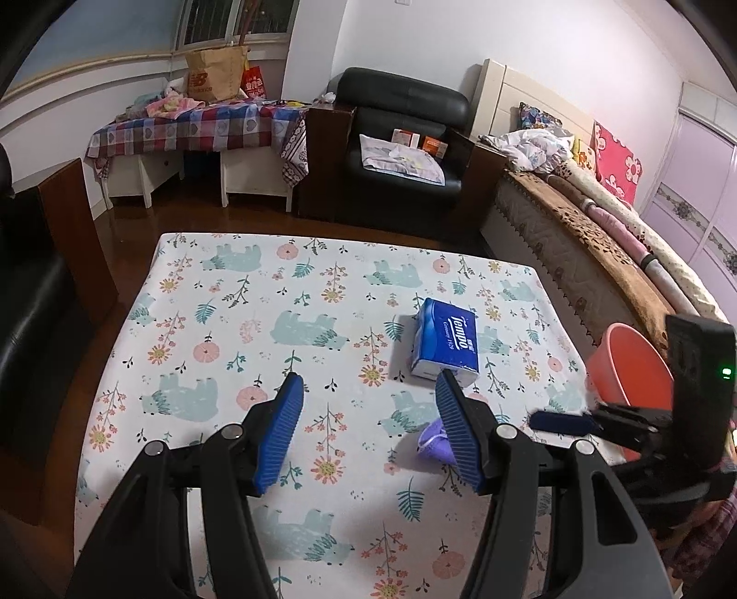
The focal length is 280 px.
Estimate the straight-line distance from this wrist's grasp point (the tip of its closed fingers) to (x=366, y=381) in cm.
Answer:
9.2

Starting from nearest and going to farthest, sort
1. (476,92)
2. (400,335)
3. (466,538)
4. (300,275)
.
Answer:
(466,538), (400,335), (300,275), (476,92)

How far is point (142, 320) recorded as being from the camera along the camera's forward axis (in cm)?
19.6

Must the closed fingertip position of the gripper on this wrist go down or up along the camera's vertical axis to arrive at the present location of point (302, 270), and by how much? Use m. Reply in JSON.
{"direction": "up", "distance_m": 0.070}

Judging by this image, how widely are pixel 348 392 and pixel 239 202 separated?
142.0 cm

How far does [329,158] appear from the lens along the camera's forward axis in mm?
1066

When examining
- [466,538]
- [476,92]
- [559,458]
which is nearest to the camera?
[559,458]

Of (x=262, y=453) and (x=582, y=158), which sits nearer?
(x=262, y=453)

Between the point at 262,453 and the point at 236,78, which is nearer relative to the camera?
the point at 262,453

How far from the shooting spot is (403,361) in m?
0.239

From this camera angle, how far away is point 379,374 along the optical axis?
0.738ft

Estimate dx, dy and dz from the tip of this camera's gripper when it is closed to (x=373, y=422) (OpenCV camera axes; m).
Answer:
(0.003, 0.052, 0.063)

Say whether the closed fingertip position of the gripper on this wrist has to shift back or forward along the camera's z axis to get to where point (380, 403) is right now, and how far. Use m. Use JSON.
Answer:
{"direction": "forward", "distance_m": 0.075}

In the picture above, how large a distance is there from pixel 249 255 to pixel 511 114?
1884 mm

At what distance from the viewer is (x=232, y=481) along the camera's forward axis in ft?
0.178

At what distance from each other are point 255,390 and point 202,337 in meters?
0.069

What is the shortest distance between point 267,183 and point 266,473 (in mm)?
1376

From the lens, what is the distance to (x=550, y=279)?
84.9 centimetres

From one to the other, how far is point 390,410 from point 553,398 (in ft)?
0.578

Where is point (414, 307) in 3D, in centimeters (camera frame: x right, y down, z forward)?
(4.6, 0.3, 28.9)

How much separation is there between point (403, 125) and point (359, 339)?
4.879 ft

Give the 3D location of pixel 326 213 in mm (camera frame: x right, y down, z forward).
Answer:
(-197, -419, 1256)

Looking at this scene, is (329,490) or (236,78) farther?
(236,78)

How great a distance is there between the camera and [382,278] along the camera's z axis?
310mm

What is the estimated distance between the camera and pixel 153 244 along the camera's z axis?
0.978 m

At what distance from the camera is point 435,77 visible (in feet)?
4.354

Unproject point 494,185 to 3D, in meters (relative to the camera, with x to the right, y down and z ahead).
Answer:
(0.586, -0.553, 1.156)
